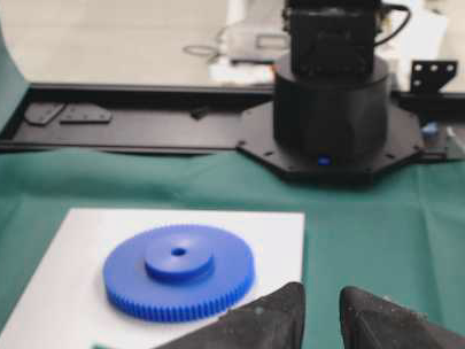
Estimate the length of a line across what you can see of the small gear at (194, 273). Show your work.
Actual span ≈ 12.3 cm
Edge pixels: (103, 273), (254, 273)
Span in the image = 254 - 103 = 151 px
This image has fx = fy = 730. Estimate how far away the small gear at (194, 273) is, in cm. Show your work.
Depth = focal length × actual span / span in the image = 730 × 12.3 / 151 = 59.5 cm
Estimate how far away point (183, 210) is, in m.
0.723
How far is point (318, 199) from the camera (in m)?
0.735
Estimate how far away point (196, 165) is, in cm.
78.7
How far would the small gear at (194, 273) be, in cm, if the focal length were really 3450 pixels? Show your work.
Depth = focal length × actual span / span in the image = 3450 × 12.3 / 151 = 281.0 cm
